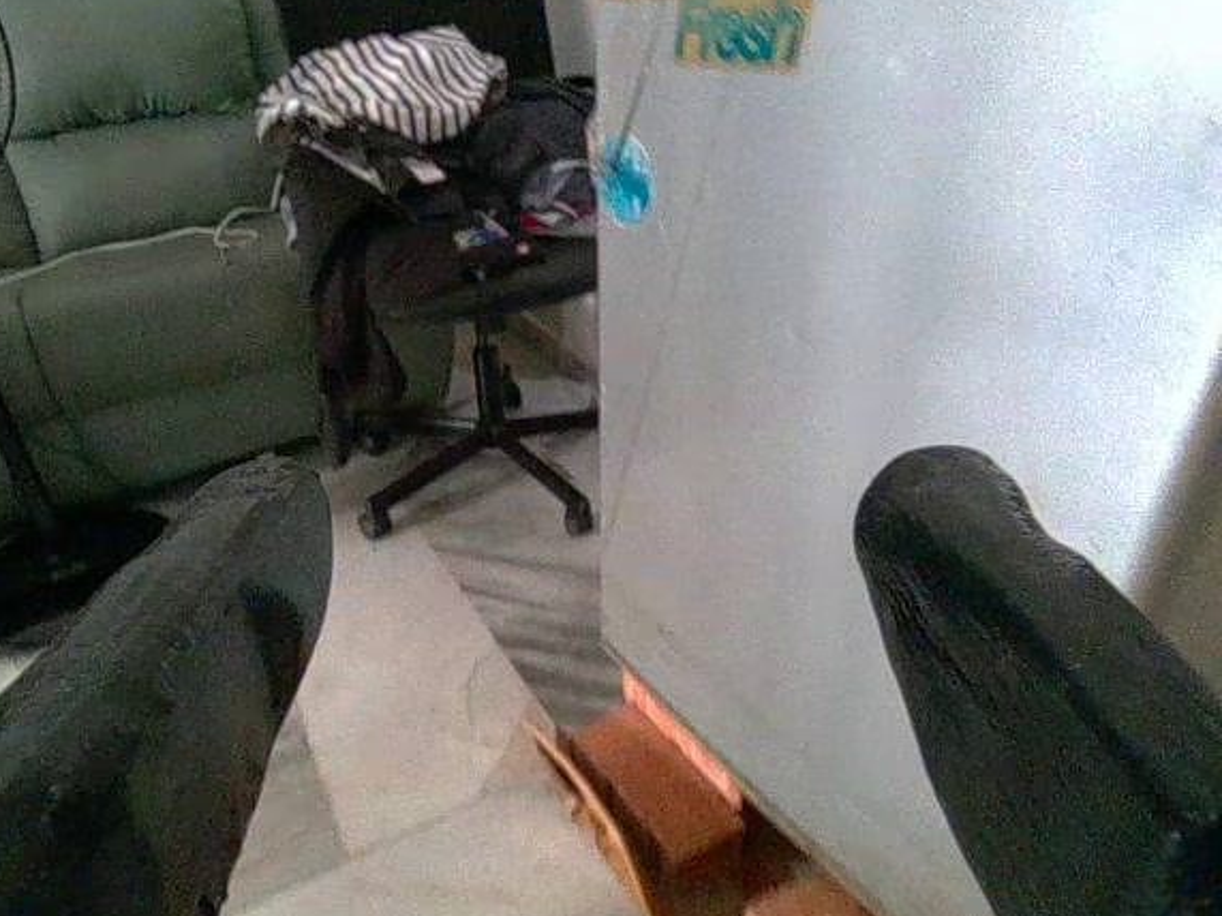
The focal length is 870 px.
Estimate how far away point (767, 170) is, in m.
0.507
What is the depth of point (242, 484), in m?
0.097
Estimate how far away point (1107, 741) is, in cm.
6.2
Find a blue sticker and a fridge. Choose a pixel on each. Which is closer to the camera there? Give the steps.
Blue sticker: pixel (625, 165), depth ≈ 62.2 cm
Fridge: pixel (914, 206), depth ≈ 43.2 cm
Compare the depths: 43.2 < 62.2
Closer to the camera: fridge
